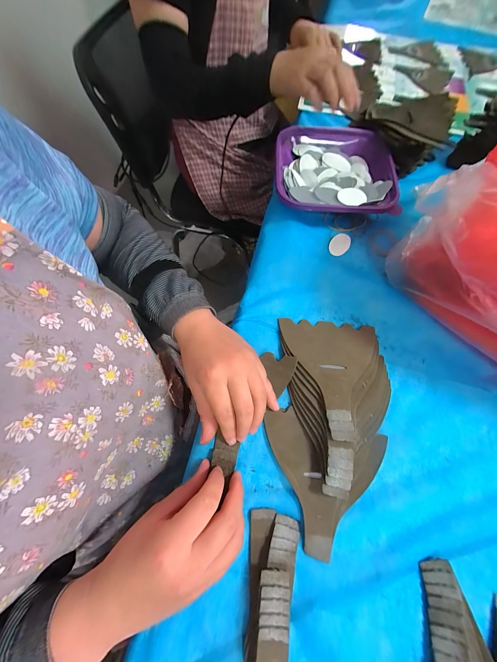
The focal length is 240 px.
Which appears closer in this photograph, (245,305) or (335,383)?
(335,383)

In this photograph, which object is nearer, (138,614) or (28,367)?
(28,367)

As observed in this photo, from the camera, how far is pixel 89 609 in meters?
0.179

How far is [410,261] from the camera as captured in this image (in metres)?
0.310

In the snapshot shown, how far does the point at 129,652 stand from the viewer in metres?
0.207

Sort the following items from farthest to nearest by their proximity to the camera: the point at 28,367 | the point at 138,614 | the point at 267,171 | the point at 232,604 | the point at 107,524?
the point at 267,171
the point at 107,524
the point at 232,604
the point at 138,614
the point at 28,367

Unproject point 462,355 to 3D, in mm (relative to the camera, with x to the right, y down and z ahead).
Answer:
(273, 32, 306)

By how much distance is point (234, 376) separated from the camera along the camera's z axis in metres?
0.234

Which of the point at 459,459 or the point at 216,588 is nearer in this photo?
the point at 216,588

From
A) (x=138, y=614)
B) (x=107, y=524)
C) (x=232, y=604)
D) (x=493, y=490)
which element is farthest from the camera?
(x=107, y=524)

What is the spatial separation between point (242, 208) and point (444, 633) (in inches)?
34.20

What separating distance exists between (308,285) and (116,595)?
0.358 meters

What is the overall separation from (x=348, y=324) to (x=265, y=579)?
0.924 ft

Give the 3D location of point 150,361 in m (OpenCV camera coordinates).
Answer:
(-0.109, 0.035, 0.269)

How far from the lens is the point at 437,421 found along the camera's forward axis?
28.0 cm

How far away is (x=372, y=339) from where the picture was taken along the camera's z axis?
31.2 centimetres

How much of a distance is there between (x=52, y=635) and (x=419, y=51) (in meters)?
1.259

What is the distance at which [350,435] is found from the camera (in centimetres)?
24.3

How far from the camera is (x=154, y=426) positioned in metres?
0.289

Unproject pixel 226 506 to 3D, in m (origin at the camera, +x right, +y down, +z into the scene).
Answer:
(-0.019, 0.155, 0.211)

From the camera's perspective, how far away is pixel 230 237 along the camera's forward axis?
32.30 inches

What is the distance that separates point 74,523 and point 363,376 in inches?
12.33

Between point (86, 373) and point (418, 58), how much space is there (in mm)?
1077
